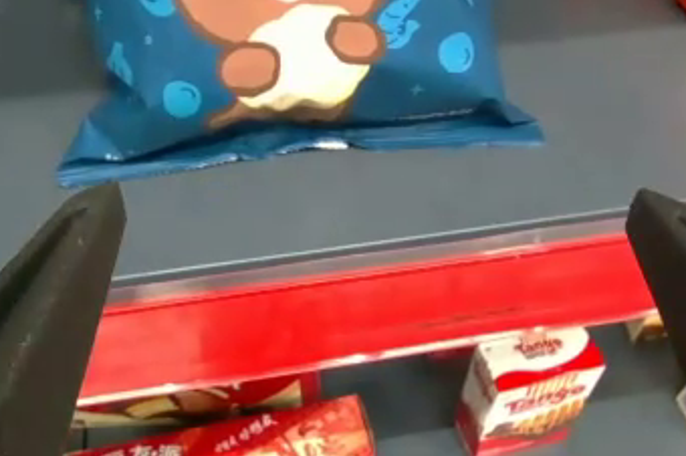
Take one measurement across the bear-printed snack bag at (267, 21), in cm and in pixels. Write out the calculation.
Physical size: about 16.1 cm
Endpoints: (94, 23), (489, 20)
Size in pixels = sqrt((489 - 94)^2 + (23 - 20)^2) = 395 px
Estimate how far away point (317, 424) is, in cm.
54.0
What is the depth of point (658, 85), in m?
0.337
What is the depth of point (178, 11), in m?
0.245
